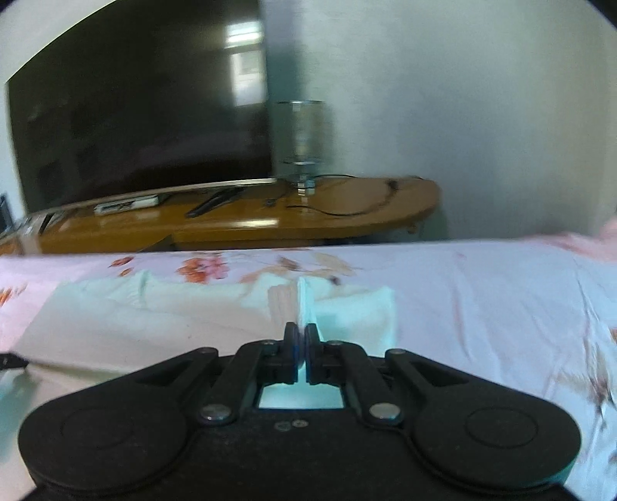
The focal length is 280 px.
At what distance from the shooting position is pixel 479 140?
81.8 centimetres

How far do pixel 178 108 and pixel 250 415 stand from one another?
31.35 inches

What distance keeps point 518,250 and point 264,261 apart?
0.342 metres

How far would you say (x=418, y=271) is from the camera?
29.8 centimetres

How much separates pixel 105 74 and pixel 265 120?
0.540 metres

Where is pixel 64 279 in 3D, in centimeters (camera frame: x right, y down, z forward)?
(-34.6, 2.9, 31.8)

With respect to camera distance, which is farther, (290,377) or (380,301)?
(380,301)

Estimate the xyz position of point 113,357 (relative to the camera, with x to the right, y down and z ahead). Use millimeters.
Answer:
(-164, 85, 204)

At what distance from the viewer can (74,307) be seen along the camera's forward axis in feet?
0.860

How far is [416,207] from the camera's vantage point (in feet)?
2.231

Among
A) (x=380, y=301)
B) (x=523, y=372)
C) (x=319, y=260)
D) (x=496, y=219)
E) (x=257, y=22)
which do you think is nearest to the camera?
(x=523, y=372)

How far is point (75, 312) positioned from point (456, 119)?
1.096 m

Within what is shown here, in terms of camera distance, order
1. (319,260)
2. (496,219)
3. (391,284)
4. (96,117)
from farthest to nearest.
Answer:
(496,219) → (96,117) → (319,260) → (391,284)

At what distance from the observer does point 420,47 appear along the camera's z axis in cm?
69.9

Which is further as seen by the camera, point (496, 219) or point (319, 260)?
point (496, 219)

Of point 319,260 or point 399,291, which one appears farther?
point 319,260

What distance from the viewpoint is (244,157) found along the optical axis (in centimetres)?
70.9

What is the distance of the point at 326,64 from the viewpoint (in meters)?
0.768

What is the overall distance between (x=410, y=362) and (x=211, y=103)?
750 millimetres

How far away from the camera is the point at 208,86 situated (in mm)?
613

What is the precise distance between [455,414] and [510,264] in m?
0.332

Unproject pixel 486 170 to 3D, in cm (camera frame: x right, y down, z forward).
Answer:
(67.3, -32.4, 86.5)

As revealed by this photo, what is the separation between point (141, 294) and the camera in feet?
0.932
